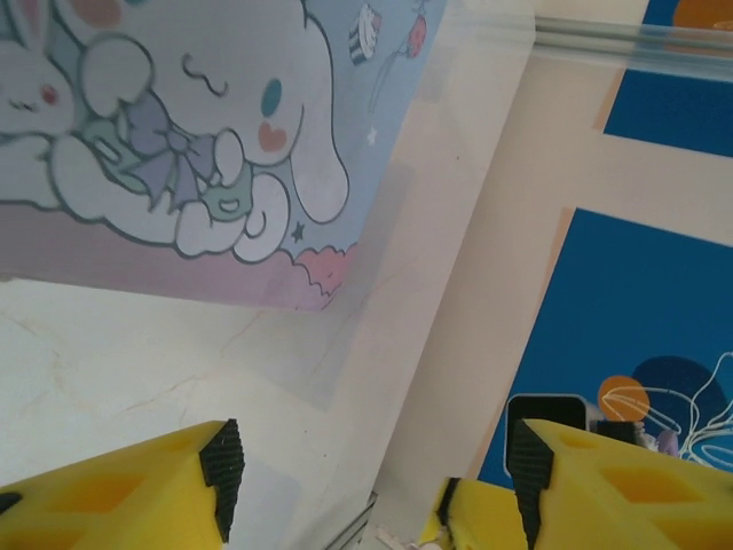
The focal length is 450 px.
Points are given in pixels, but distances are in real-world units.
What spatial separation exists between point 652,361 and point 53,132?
0.673m

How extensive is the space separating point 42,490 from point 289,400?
0.853ft

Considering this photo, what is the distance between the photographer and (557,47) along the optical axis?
2.160 feet

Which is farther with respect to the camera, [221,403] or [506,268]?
[506,268]

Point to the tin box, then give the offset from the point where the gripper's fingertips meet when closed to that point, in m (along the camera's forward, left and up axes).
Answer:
(172, 138), offset (-0.017, 0.035, 0.058)

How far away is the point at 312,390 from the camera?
1.133 ft

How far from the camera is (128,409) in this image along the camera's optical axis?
7.37 inches

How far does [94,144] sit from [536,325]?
25.00 inches

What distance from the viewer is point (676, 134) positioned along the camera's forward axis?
0.602 metres

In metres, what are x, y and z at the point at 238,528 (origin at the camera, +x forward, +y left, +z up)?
(0.311, 0.090, -0.177)

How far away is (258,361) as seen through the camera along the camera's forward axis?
0.867 feet

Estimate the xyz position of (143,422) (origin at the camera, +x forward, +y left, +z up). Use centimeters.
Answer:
(19.7, 9.8, -6.5)

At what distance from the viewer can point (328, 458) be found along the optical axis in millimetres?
428

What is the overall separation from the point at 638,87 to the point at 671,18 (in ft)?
0.282

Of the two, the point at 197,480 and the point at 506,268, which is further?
the point at 506,268

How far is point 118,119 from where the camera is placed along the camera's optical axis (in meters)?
0.067

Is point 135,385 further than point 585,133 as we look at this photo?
No

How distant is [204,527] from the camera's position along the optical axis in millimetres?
75
